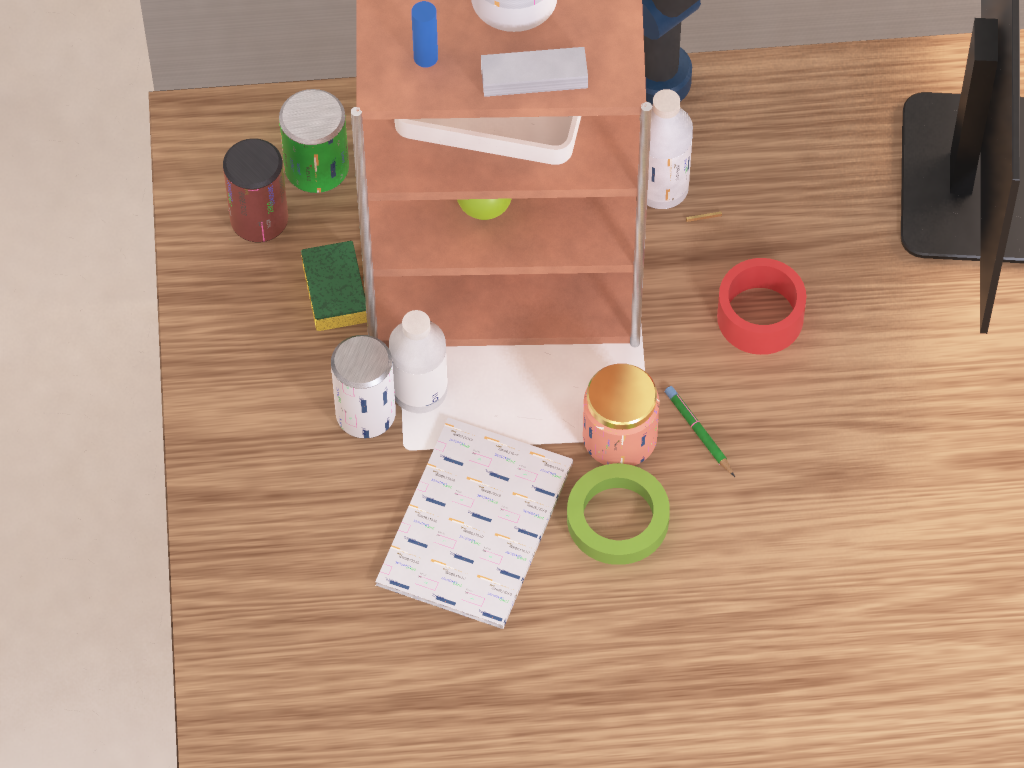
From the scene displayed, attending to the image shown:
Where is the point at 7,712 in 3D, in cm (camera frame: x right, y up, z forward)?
(-64.7, -42.1, 481.1)

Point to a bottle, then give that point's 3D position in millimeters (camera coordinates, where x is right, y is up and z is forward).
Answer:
(418, 363), at (-101, 22, 4036)

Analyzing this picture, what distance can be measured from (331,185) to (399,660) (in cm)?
59.3

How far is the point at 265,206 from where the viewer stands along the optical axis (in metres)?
4.169

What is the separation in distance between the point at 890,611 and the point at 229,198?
0.865 metres

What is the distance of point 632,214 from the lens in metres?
4.052

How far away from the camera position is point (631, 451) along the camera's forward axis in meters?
4.057

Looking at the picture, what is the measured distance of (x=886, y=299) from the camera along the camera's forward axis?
4.196 m

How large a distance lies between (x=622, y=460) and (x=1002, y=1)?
2.101 ft

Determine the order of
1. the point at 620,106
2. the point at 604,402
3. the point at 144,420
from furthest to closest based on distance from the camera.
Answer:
the point at 144,420
the point at 604,402
the point at 620,106

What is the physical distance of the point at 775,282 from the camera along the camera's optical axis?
13.734 feet

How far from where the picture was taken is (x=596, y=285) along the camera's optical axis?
13.741 ft

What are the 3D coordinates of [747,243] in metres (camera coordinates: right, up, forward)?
(0.266, 0.159, 4.233)

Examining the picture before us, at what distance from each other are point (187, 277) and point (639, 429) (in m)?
0.563

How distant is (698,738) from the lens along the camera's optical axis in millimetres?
3939

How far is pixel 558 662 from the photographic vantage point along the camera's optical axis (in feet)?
13.065

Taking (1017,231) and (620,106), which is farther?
(1017,231)
